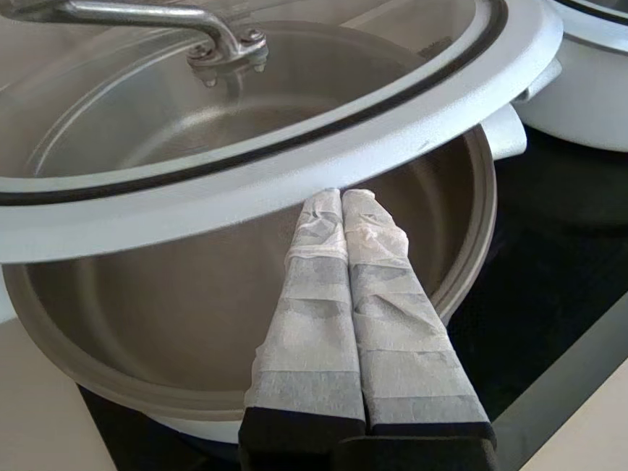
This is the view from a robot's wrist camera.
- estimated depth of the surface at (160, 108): 40.3 cm.
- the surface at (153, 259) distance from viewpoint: 36.9 cm.
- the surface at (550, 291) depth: 37.2 cm.
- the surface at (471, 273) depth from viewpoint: 25.1 cm.
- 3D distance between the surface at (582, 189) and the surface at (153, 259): 37.1 cm.
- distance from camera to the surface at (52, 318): 27.0 cm.
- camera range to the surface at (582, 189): 41.8 cm.
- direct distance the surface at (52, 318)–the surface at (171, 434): 12.2 cm.
